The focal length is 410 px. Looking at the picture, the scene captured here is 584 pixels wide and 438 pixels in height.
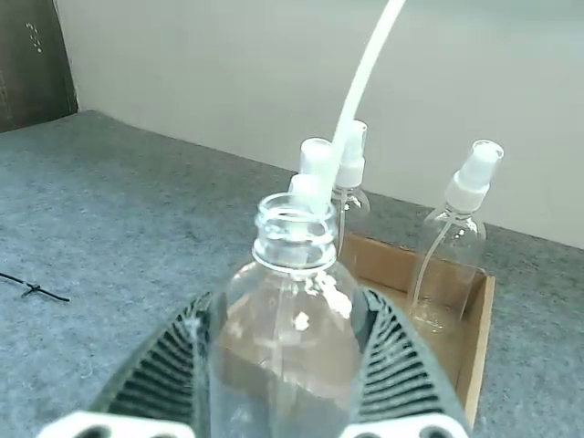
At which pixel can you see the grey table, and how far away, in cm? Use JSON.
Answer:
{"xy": [109, 200], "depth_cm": 45.9}

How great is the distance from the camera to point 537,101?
38.2cm

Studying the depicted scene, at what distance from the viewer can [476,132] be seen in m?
0.419

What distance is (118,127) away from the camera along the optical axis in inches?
25.70

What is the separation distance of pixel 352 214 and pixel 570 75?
0.800ft

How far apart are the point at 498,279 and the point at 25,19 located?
28.92 inches

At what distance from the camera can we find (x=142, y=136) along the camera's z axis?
0.627m

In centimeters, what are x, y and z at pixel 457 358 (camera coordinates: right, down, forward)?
(10.8, 9.6, 28.6)

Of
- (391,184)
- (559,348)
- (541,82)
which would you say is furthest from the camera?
(391,184)

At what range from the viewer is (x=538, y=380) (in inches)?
10.88

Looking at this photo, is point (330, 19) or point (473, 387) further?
point (330, 19)

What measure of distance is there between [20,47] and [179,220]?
44.9cm

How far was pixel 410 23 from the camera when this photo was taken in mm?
406

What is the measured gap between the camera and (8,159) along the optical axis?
21.22 inches

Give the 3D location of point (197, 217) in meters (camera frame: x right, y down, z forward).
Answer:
(-0.110, -0.002, 0.433)

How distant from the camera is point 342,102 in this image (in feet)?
1.560

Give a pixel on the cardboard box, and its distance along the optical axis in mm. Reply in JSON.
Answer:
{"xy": [476, 328], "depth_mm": 267}

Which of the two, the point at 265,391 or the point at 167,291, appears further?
the point at 167,291

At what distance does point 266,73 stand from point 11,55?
16.63 inches
